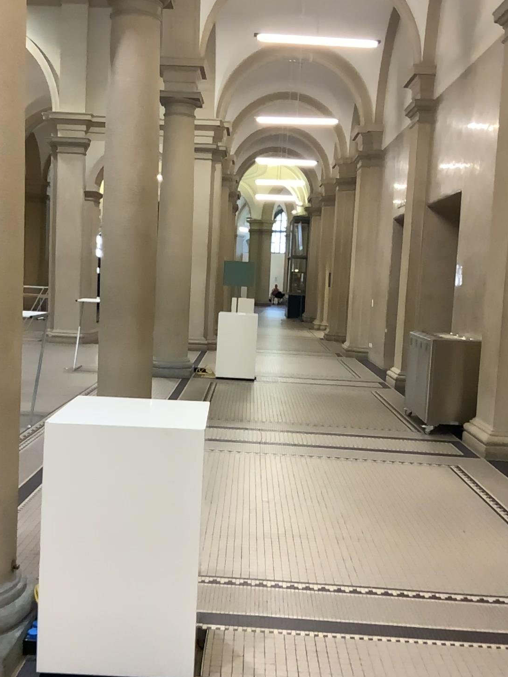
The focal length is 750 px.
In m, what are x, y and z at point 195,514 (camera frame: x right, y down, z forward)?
(-0.22, 0.66, 2.82)

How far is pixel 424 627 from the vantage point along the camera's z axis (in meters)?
3.48

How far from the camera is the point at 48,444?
110 inches

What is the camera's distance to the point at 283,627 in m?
3.38

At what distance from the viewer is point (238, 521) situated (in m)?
4.74

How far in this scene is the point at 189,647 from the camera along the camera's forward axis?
2893mm

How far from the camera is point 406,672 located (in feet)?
10.1

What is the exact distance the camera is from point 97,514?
110 inches

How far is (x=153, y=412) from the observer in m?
2.88

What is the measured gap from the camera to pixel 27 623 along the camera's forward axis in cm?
303
